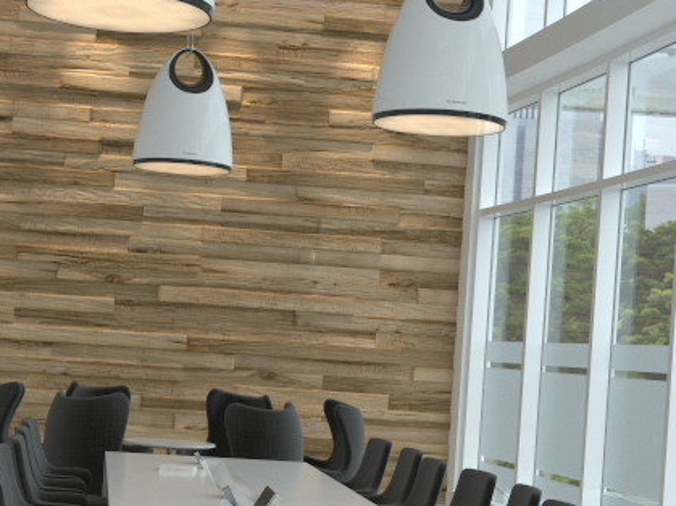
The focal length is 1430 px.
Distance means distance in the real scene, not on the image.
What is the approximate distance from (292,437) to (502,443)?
4.06 meters

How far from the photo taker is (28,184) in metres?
15.1

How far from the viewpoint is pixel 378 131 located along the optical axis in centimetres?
1564

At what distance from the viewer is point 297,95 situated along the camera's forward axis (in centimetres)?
1558

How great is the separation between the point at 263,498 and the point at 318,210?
26.8ft

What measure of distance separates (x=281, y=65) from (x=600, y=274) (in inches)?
189

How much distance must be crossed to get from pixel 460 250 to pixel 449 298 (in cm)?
54

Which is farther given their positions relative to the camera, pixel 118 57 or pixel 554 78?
pixel 118 57

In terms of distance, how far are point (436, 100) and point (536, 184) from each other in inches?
204

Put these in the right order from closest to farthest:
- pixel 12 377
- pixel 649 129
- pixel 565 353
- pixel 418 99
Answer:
pixel 418 99 < pixel 649 129 < pixel 565 353 < pixel 12 377

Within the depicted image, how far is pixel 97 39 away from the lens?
15.3 metres

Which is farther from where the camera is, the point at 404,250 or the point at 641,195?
the point at 404,250

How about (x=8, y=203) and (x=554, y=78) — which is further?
(x=8, y=203)

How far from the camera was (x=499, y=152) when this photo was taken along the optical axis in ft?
50.8

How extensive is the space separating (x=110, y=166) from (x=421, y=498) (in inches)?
301

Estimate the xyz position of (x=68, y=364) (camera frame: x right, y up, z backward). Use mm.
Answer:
(-2863, -1190, -15043)

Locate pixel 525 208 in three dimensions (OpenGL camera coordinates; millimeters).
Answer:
(1851, 432, -14367)

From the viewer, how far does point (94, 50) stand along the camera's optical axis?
50.2 ft

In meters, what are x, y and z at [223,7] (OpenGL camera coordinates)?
(-1.24, 2.63, -15.51)

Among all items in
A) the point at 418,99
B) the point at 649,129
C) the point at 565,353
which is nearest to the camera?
the point at 418,99

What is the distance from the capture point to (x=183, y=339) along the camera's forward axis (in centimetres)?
1523

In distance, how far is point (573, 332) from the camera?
13.2m

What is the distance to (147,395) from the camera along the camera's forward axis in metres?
15.1
